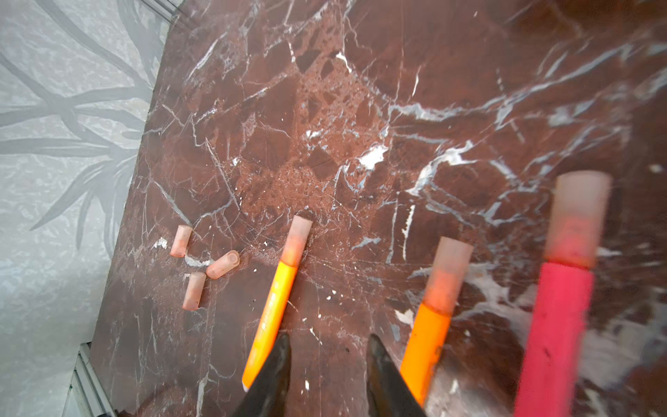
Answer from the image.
**Question:** If a robot asked for the rightmost of the orange pen @ column 420, row 358 and the pen cap @ column 582, row 187 picked the orange pen @ column 420, row 358, did it make a mistake?
[a] no
[b] yes
**Answer:** [b]

**Question:** Which way would a fan aimed from the pen cap @ column 582, row 187 at the orange pen @ column 420, row 358 push the air, right or left as seen by the camera?
[a] right
[b] left
**Answer:** [b]

**Question:** To tap the pink pen @ column 547, row 379 on the edge farthest from the gripper, which edge should the gripper aim for, left or right as seen by the camera?
[a] left
[b] right
**Answer:** [b]

